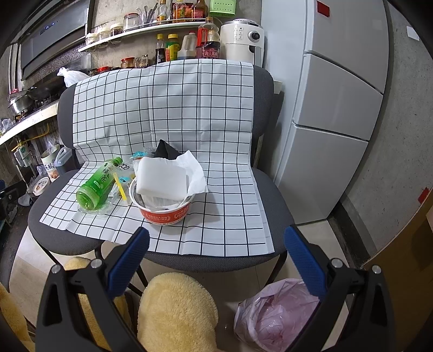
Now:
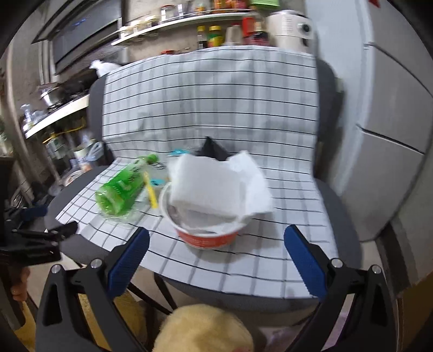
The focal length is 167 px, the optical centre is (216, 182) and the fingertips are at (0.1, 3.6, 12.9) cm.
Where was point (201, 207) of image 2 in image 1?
[158, 194]
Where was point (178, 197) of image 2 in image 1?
[142, 188]
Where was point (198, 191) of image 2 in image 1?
[156, 183]
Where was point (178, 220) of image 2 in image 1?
[143, 204]
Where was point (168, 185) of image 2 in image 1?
[134, 180]
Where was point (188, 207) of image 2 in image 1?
[150, 195]
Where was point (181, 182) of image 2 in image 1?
[144, 177]
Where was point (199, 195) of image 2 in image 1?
[157, 185]
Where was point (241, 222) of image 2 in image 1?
[186, 201]
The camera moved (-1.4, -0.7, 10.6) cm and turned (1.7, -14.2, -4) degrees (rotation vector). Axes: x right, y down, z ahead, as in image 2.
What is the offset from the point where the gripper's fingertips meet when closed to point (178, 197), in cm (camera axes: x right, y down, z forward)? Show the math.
Same point in image 1: (142, 188)
Lens distortion: small
Without the rotation = (142, 188) rotated by (-1.7, 14.2, 4) degrees = (187, 189)
Parallax in x = 187 - 178 = 9 px, too small to triangulate
Depth by eye ~ 20.0 cm
Right of the camera = (x - centre x) * depth / focal length = (178 - 216) * 20.0 / 167 = -4.6 cm
Down from the camera = (y - centre y) * depth / focal length = (197 - 182) * 20.0 / 167 = 1.8 cm
Offset = (right, down, depth) - fingertips = (-4.6, 1.8, 20.0) - (0.1, 3.6, 12.9) = (-4.7, -1.8, 7.1) cm
Between the fingers? no
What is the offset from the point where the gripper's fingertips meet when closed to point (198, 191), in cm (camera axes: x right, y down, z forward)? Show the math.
Same point in image 1: (156, 183)
Lens distortion: small
Without the rotation = (156, 183) rotated by (-1.7, 14.2, 4) degrees = (200, 185)
Parallax in y = 185 - 191 = -6 px, too small to triangulate
Depth by eye ~ 21.1 cm
Right of the camera = (x - centre x) * depth / focal length = (198 - 216) * 21.1 / 167 = -2.3 cm
Down from the camera = (y - centre y) * depth / focal length = (191 - 182) * 21.1 / 167 = 1.1 cm
Offset = (right, down, depth) - fingertips = (-2.3, 1.1, 21.1) - (0.1, 3.6, 12.9) = (-2.4, -2.5, 8.2) cm
Between the fingers? no
